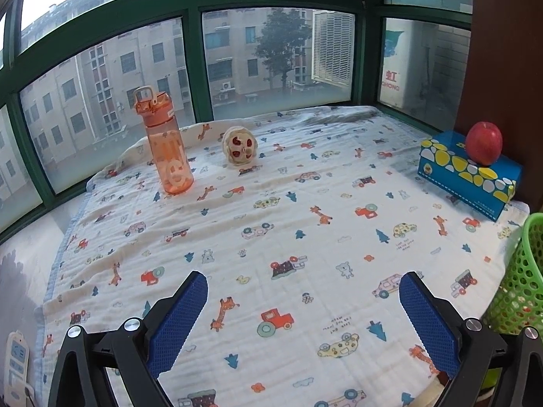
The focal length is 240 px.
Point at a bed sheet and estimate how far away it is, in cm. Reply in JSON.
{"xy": [302, 350], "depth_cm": 23.6}
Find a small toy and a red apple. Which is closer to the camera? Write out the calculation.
Small toy: pixel (238, 140), depth ~ 50.5 cm
Red apple: pixel (484, 138), depth ~ 34.4 cm
Depths: 34.4 < 50.5
Closer: red apple
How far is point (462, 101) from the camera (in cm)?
46.9
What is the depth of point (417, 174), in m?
0.51
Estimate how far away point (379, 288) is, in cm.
29.7
